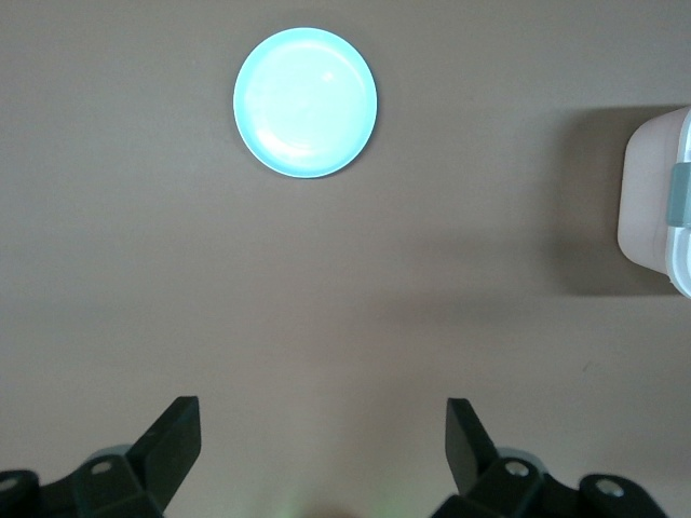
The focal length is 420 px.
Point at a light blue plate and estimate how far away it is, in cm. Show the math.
Location: (306, 103)
Edge pixels: (305, 28), (305, 178)
Size in pixels = 178 − 28 = 150 px
Real size ≈ 18.6 cm
Distance = focal length × real size / size in pixels = 420 × 18.6 / 150 = 52.1 cm
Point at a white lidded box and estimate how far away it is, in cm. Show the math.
Location: (652, 205)
Edge pixels: (654, 118), (654, 270)
Size in pixels = 270 − 118 = 152 px
Real size ≈ 18.5 cm
Distance = focal length × real size / size in pixels = 420 × 18.5 / 152 = 51.1 cm
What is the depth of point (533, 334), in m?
0.605
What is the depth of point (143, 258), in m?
0.593
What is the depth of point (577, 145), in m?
0.556
